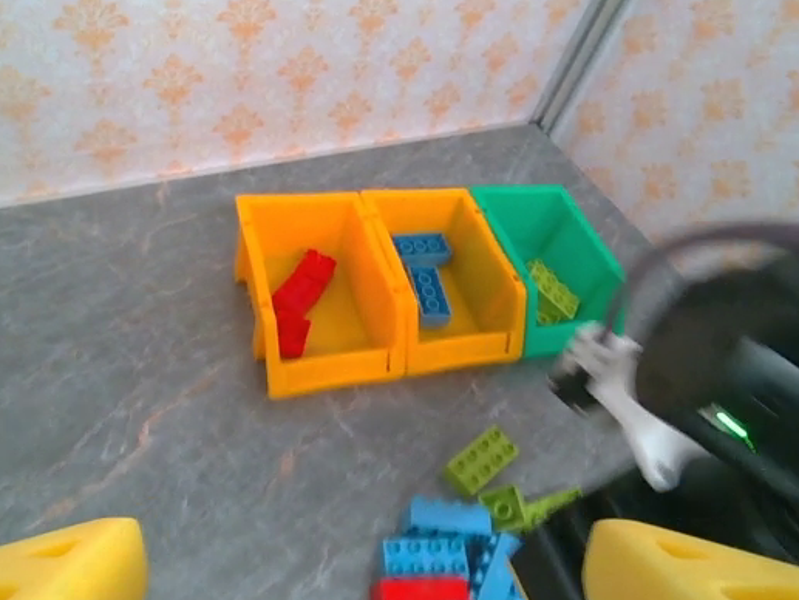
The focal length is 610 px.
My fingers reach the blue brick at column 407, row 555 once I move 1.2 inches to the right, 10.9 inches down and 10.1 inches forward.
The gap from the gripper tips to the small yellow-green lego at column 490, row 452 is around 17.4 inches.
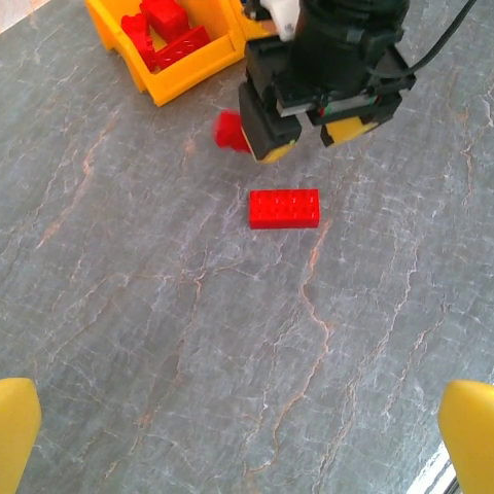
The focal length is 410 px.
The gap from the gripper tips to the small red studded plastic brick at column 273, row 208 is around 11.3 inches.
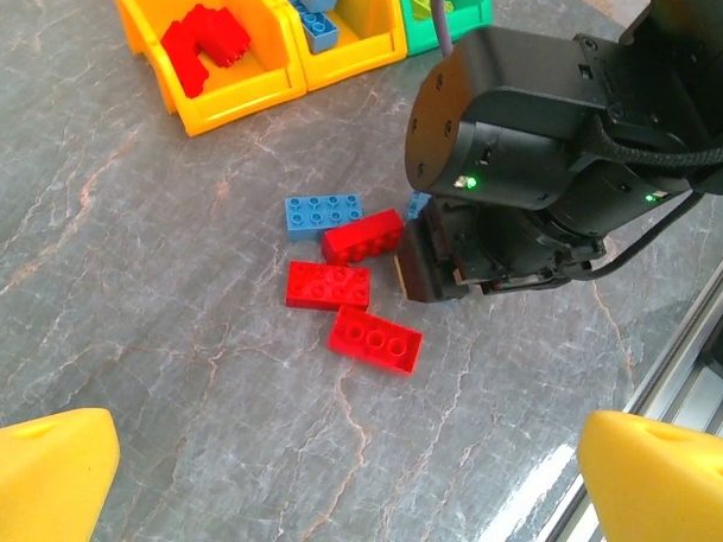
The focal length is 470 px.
The gap from the gripper tips to the blue brick at column 311, row 215 is around 11.8 inches.
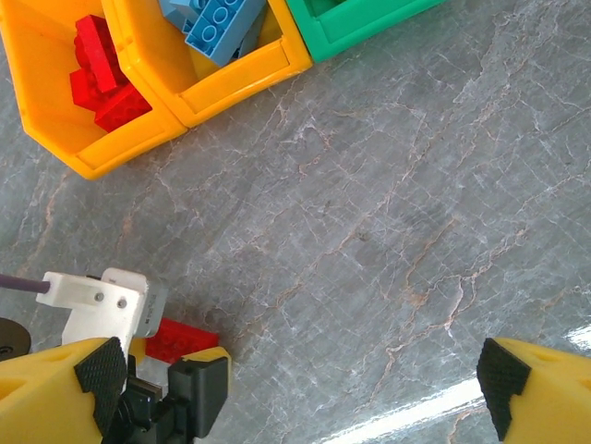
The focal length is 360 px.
The gap from the gripper tips to the red lego at column 177, row 339 is around 10.3 inches.
